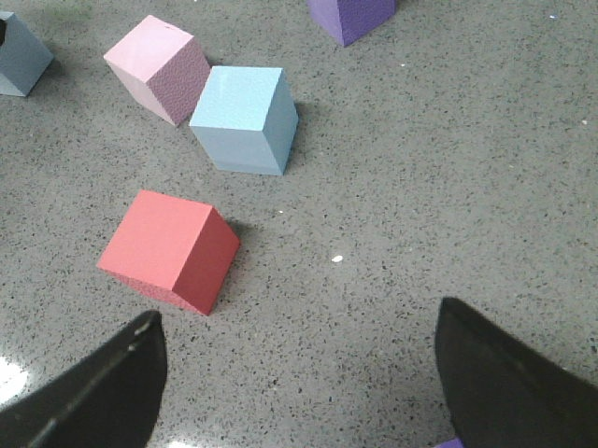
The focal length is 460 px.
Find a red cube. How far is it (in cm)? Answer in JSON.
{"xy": [171, 249], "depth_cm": 29.9}
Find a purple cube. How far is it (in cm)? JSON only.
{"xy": [348, 19], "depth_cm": 41.3}
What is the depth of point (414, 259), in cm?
32.5
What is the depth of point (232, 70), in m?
0.36
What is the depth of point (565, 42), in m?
0.39
